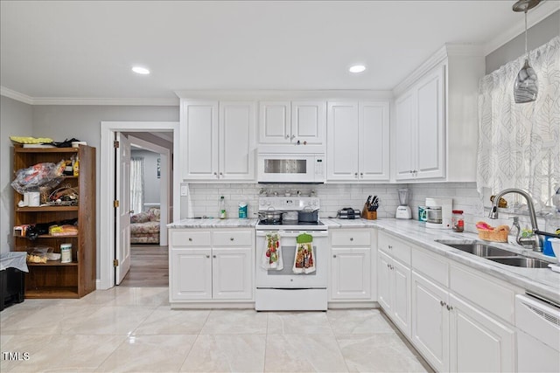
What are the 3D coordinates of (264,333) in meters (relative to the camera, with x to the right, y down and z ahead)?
(-0.14, 1.31, 2.67)

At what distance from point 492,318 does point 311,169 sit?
7.23 ft

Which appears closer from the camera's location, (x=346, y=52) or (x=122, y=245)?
(x=346, y=52)

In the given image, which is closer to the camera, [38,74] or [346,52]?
[346,52]

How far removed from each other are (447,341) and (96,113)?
4.38 m

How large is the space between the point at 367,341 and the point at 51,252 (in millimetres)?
3790

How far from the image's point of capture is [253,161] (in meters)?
3.50

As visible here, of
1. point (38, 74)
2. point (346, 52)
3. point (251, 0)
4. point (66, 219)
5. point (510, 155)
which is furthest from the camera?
point (66, 219)

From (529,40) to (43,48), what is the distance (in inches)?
143

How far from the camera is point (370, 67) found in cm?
283

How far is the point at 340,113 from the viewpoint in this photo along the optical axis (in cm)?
352

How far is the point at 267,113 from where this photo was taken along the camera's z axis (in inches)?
138

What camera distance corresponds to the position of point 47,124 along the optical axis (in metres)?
3.88

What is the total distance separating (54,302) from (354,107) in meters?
4.10

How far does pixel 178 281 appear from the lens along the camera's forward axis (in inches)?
125

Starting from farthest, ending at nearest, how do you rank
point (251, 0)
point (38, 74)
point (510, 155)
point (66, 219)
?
point (66, 219) → point (38, 74) → point (510, 155) → point (251, 0)

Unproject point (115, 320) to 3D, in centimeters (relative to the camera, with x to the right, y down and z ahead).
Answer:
(-162, 132, 296)

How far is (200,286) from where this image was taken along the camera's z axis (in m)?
3.18

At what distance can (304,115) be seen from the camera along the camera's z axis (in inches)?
138

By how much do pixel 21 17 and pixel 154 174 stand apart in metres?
7.50

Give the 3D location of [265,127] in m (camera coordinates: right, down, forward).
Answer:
(-0.17, -0.68, 3.50)

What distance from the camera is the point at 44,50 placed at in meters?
2.47
